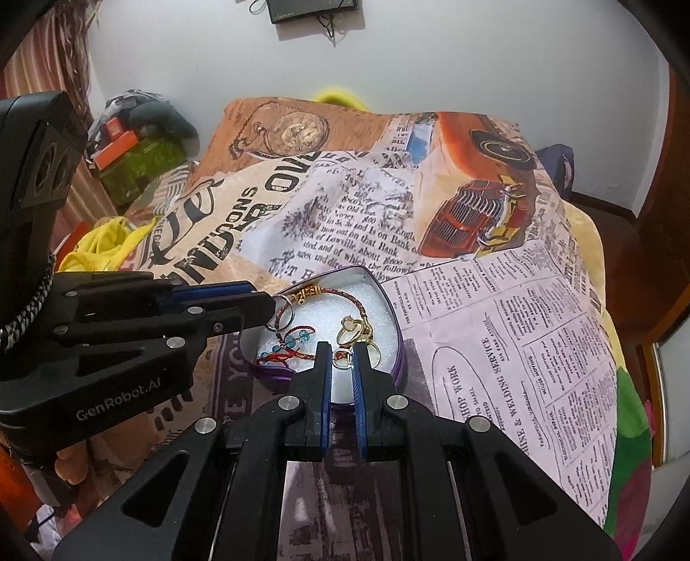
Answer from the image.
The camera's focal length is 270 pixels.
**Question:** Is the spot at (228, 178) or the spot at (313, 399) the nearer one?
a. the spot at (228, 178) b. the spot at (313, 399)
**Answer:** b

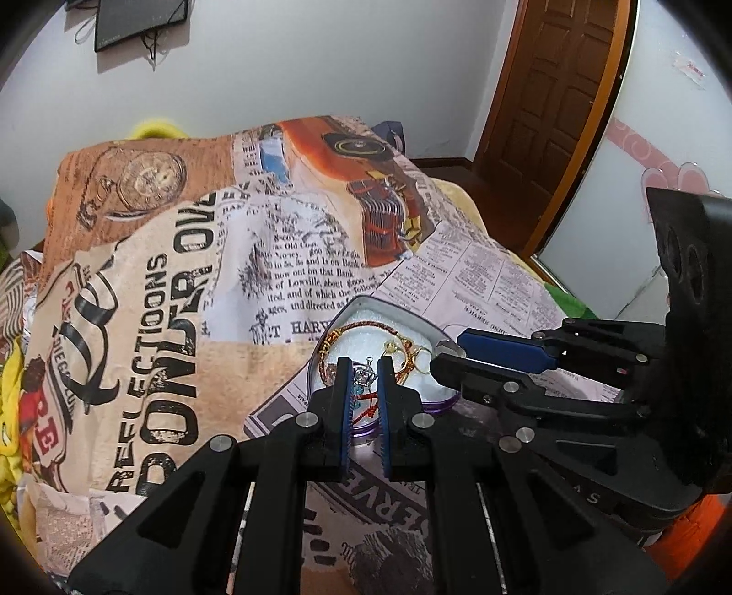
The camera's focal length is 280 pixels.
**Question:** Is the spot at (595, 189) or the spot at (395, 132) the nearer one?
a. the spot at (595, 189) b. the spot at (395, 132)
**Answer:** a

